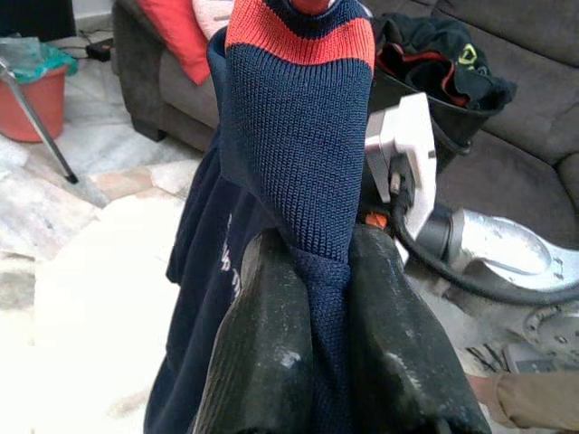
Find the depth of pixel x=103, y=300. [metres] 0.88 metres
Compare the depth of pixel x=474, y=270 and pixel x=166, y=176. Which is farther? Pixel x=166, y=176
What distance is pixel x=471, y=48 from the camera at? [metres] 0.65 metres
